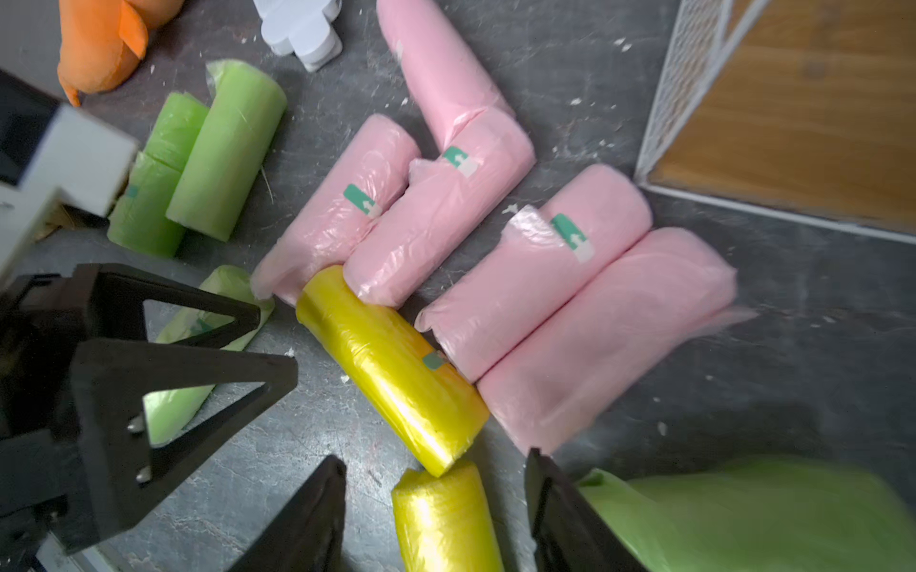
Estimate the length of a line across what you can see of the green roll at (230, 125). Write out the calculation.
Actual size ≈ 13.4 cm
Edges: (192, 229), (253, 67)
Apparent size = √((253 − 192)² + (229 − 67)²) = 173 px
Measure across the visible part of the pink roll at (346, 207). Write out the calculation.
Actual size ≈ 13.2 cm
Edges: (279, 297), (404, 130)
Apparent size = √((404 − 279)² + (297 − 130)²) = 209 px
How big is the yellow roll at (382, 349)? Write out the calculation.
Actual size ≈ 13.1 cm
Edges: (318, 274), (467, 448)
Apparent size = √((467 − 318)² + (448 − 274)²) = 229 px
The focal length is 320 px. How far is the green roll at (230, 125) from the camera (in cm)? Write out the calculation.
Distance = focal length × actual size / apparent size = 320 × 13.4 / 173 = 24.8 cm
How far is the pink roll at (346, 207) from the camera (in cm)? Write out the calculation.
Distance = focal length × actual size / apparent size = 320 × 13.2 / 209 = 20.2 cm
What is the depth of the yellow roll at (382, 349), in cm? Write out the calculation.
Distance = focal length × actual size / apparent size = 320 × 13.1 / 229 = 18.3 cm
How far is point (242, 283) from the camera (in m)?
0.249
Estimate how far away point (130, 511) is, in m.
0.114
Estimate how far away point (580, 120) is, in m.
0.233
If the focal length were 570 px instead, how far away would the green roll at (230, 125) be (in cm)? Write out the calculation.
Distance = focal length × actual size / apparent size = 570 × 13.4 / 173 = 44.2 cm
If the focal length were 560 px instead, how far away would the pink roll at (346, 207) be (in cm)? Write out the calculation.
Distance = focal length × actual size / apparent size = 560 × 13.2 / 209 = 35.4 cm
